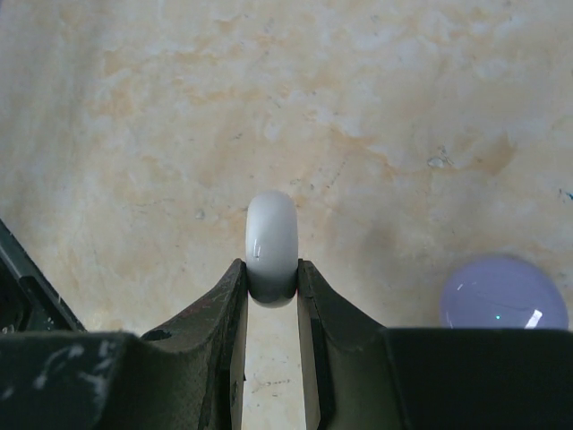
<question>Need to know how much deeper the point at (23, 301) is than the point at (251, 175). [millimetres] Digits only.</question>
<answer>147</answer>
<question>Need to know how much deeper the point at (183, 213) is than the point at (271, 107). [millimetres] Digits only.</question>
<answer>37</answer>
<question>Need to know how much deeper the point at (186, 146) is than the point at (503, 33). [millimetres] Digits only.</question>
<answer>111</answer>
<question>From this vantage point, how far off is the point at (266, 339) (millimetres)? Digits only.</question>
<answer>231</answer>
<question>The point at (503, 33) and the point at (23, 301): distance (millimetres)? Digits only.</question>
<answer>499</answer>
